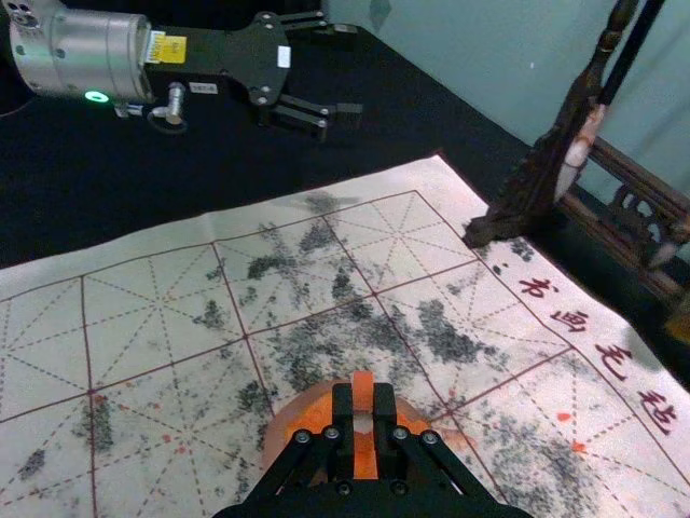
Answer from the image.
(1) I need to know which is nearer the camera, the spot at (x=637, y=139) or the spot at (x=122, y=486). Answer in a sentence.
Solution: The spot at (x=122, y=486) is closer to the camera.
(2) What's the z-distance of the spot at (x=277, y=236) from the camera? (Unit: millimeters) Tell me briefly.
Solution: About 358 mm from the camera.
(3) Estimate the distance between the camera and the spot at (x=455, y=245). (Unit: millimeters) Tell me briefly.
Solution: Roughly 359 mm from the viewpoint.
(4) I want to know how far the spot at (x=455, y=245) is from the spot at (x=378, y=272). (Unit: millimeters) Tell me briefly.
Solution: ~74 mm
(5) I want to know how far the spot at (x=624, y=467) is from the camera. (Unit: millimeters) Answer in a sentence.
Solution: It's 230 mm away.
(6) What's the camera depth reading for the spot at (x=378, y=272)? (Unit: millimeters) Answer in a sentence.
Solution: The spot at (x=378, y=272) sits about 335 mm away.
